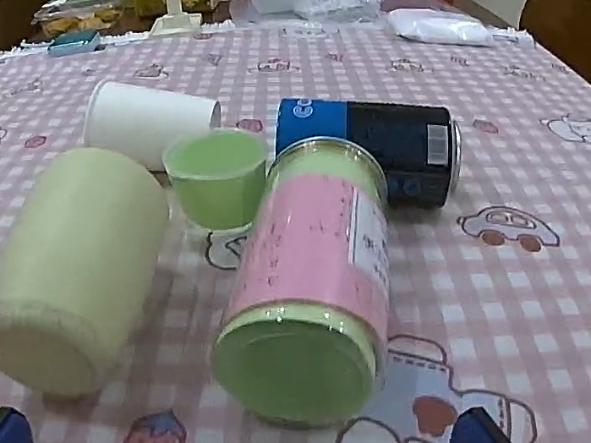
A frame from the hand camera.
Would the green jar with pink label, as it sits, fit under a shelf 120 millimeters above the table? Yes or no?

Yes

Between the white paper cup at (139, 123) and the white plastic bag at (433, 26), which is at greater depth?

The white plastic bag

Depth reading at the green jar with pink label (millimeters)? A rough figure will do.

181 millimeters

